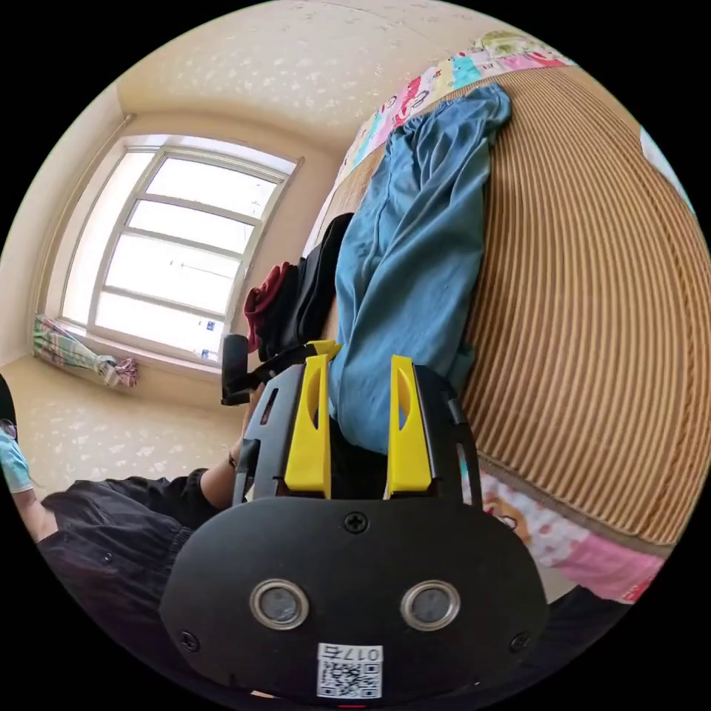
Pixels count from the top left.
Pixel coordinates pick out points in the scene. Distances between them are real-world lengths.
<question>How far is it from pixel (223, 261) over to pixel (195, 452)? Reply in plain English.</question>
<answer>They're about 4.7 ft apart.</answer>
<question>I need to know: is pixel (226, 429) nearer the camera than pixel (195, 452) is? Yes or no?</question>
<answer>no</answer>
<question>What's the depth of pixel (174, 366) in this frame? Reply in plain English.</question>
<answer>I'd say 4.0 ft.</answer>
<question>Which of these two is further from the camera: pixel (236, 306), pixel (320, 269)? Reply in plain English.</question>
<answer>The more distant is pixel (236, 306).</answer>
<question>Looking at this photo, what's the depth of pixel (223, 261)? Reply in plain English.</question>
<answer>4.5 ft.</answer>
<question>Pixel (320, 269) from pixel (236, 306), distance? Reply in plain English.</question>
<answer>About 4.0 ft.</answer>
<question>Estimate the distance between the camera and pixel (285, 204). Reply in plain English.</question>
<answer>4.2 ft from the camera.</answer>
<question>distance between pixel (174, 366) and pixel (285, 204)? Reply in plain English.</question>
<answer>Just about 5.0 ft.</answer>
